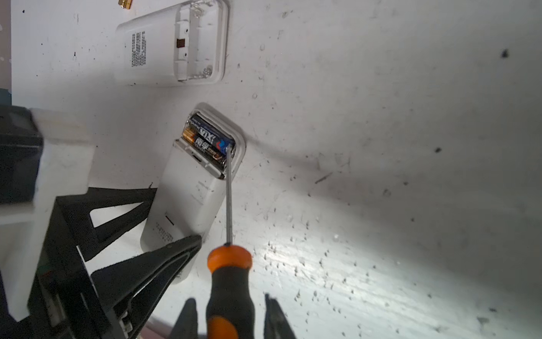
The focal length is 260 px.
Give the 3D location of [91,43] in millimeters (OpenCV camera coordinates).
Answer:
(-209, -138, 269)

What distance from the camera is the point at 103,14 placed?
0.833 ft

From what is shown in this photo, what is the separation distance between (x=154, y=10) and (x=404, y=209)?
23.7 centimetres

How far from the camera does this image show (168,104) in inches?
8.27

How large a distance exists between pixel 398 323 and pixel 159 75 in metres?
0.21

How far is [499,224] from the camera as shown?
0.398 feet

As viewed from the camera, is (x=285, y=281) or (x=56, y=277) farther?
(x=285, y=281)

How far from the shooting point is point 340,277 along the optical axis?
5.98 inches

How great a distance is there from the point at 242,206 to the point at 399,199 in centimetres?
9.3

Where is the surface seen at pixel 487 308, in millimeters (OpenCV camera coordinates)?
(89, 55, 125)

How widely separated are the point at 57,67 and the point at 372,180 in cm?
41.5

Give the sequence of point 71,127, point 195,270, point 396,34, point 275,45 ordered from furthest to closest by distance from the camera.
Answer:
point 195,270
point 275,45
point 396,34
point 71,127

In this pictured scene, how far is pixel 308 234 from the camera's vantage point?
0.522 feet

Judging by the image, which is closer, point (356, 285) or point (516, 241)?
point (516, 241)

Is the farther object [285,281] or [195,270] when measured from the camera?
[195,270]

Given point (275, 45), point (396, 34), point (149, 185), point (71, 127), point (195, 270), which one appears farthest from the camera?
point (149, 185)

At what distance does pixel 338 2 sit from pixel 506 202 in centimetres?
11.5

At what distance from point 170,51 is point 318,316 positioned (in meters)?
0.19

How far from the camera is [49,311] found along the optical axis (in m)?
0.12

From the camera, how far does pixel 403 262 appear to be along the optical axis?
13.8cm

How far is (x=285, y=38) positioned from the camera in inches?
6.23

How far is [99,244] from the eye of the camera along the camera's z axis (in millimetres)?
190

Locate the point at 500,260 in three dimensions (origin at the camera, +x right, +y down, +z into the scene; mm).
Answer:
(92, 35, 122)
